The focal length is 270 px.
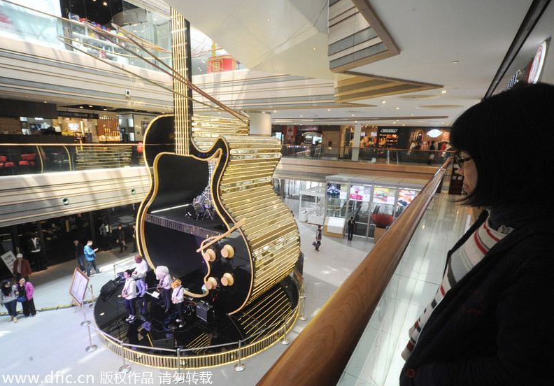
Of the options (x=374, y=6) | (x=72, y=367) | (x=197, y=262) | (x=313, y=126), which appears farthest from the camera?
(x=313, y=126)

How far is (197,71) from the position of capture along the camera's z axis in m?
15.8

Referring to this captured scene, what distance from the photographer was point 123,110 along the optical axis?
57.4ft

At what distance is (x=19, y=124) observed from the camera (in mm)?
12877

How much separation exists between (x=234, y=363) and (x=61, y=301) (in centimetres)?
596

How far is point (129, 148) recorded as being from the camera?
10857 millimetres

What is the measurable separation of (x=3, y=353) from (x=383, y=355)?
8292 mm

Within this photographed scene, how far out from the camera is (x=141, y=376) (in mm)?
5280

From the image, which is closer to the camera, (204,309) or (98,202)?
(204,309)

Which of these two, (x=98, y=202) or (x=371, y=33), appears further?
(x=98, y=202)

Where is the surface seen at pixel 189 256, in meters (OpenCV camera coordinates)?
(-2.90, 2.11, 8.83)

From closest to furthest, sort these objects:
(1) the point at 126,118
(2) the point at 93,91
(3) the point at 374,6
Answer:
(3) the point at 374,6 → (2) the point at 93,91 → (1) the point at 126,118

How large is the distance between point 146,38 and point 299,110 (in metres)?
8.87

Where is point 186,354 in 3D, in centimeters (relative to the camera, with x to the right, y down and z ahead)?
(-191, 339, 563)

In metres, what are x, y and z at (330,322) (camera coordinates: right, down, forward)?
(0.12, 0.29, 0.61)

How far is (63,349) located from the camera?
5868 mm

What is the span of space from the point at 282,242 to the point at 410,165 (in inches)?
460

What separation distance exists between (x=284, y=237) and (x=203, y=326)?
2.88m

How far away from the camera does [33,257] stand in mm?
9910

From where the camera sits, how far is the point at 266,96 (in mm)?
13514

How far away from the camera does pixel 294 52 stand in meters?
5.99

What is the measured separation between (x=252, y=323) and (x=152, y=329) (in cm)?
234

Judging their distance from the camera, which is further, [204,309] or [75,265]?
[75,265]
